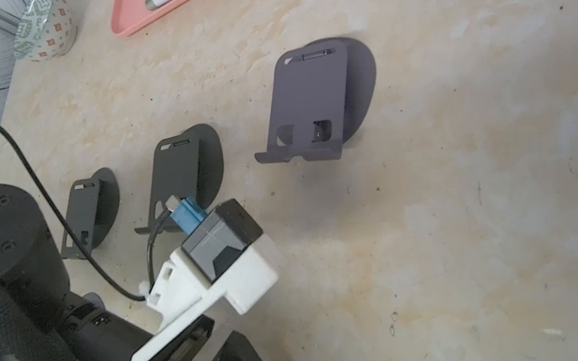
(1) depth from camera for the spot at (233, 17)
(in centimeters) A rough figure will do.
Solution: 37 cm
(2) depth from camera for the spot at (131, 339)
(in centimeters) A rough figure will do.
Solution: 22 cm
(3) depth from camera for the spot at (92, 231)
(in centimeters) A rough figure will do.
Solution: 40 cm
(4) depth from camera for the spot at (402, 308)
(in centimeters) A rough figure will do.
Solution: 24 cm
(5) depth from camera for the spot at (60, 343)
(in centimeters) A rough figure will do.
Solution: 20 cm
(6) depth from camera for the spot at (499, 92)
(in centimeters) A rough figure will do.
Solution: 23 cm
